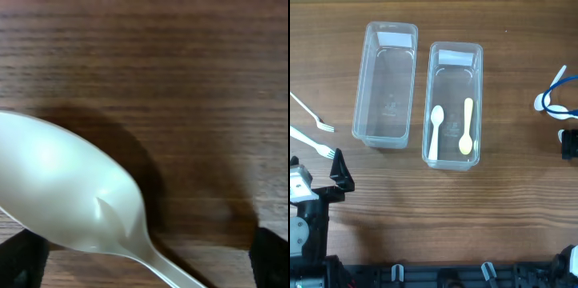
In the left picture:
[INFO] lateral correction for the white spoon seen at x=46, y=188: left
